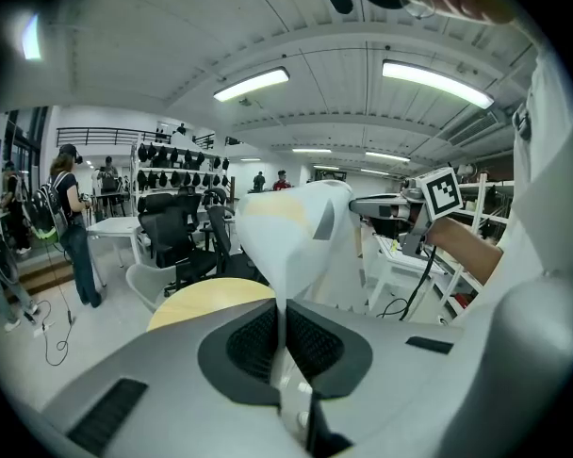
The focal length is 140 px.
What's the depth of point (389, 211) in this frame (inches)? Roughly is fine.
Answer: approx. 8 in
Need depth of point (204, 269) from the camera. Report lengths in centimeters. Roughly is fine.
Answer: approx. 120 cm
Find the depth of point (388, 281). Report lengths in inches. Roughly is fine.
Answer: approx. 46 in
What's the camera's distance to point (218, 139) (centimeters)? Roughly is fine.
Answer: approx. 321 cm
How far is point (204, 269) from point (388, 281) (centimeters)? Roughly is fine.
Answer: approx. 177 cm
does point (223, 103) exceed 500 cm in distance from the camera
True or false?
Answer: false
